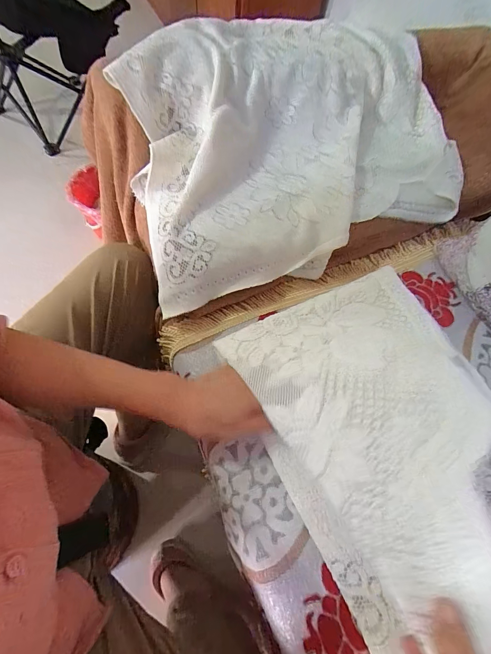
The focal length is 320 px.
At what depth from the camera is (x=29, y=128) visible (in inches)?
52.95

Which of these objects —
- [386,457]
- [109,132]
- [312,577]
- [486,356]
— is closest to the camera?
[386,457]

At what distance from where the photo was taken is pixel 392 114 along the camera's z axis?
63.5 centimetres

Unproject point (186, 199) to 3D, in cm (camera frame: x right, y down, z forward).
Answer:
(-8.8, -18.9, 46.8)

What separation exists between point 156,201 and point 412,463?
1.566 feet

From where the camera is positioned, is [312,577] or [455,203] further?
[455,203]

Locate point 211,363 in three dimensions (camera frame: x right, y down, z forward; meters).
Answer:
(-0.048, 0.050, 0.441)

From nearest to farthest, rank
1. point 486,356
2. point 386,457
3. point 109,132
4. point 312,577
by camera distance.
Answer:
point 386,457 < point 312,577 < point 486,356 < point 109,132

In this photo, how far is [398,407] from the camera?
30.6 cm

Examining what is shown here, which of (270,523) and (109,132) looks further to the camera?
(109,132)

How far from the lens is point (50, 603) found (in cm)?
22.5

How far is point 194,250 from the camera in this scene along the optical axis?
0.449 metres

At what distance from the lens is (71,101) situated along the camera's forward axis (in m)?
1.394

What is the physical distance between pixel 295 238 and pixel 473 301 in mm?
291

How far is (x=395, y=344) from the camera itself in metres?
0.393

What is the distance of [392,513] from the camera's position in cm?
27.9

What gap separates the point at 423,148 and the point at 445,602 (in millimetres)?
691

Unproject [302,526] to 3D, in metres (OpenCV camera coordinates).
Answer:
(0.063, 0.221, 0.350)

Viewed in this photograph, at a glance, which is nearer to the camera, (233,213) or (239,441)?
(239,441)

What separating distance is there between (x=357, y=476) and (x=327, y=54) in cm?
71.5

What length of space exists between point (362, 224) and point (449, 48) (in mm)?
539

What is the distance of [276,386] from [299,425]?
0.050 metres

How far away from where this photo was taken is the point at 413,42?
0.601 meters
